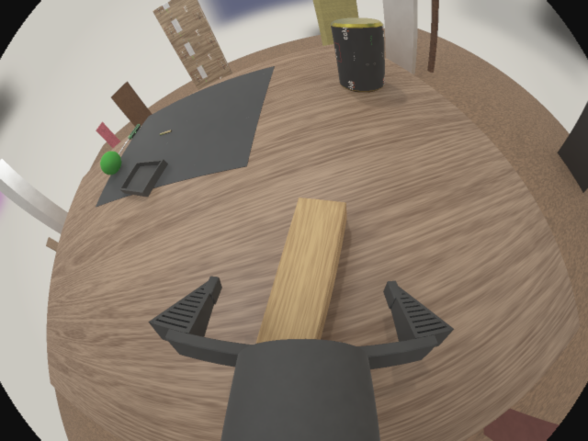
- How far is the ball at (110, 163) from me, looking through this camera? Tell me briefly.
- Maybe 322 mm.
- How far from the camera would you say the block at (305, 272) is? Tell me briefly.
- Maybe 134 mm.
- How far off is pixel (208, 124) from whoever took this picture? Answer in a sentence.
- It's about 316 mm away.
